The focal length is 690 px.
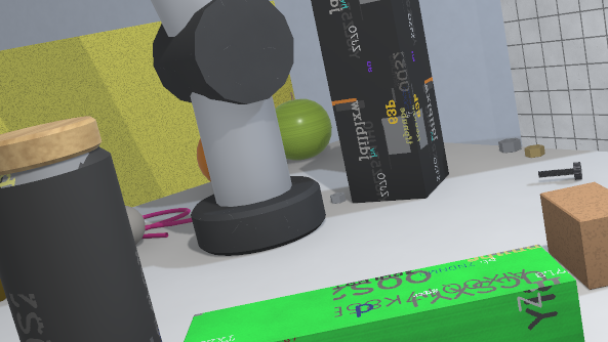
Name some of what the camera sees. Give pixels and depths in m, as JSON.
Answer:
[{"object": "jar", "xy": [70, 267], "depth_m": 0.318}, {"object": "box", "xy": [383, 336], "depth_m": 0.300}, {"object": "bolt", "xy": [564, 172], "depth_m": 0.553}]

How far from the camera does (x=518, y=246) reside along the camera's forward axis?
1.454 feet

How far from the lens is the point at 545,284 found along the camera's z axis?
11.61 inches

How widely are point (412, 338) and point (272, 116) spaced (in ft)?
0.981

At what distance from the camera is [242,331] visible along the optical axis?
31.7 cm

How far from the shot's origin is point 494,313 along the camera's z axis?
0.297 m

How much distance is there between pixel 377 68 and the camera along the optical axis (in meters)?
0.578

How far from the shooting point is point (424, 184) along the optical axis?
59.0 centimetres

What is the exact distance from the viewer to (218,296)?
0.473 metres

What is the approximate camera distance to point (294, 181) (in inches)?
23.79

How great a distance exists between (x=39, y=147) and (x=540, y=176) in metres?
0.403

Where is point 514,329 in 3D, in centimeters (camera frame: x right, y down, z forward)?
(9.2, 6.9, 29.9)

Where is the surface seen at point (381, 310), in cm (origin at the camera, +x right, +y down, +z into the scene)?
(3.5, 6.2, 30.5)
